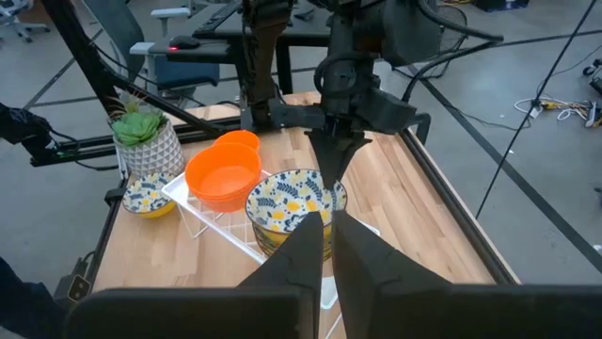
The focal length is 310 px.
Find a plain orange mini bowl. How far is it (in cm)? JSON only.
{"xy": [222, 173], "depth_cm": 52.4}
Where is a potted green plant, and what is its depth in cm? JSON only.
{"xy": [145, 137], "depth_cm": 67.5}
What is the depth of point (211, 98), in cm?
252.5
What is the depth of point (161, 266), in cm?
59.1
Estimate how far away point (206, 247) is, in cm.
61.6
